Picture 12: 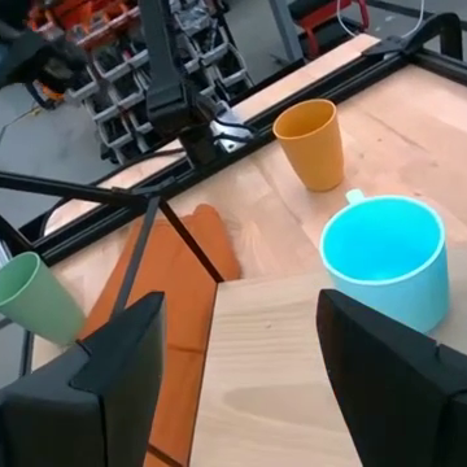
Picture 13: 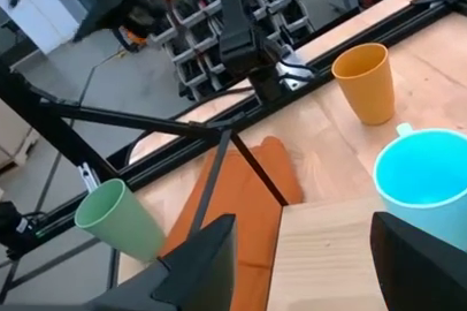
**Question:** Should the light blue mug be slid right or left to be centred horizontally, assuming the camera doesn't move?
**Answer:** left

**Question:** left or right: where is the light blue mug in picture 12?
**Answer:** right

